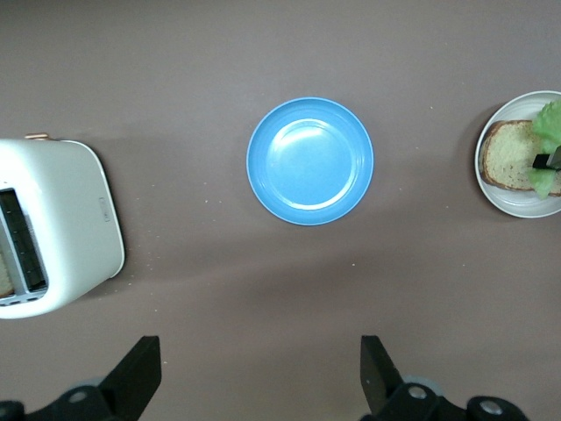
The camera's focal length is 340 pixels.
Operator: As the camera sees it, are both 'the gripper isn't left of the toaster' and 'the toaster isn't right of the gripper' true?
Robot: yes
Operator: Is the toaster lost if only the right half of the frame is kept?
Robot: yes
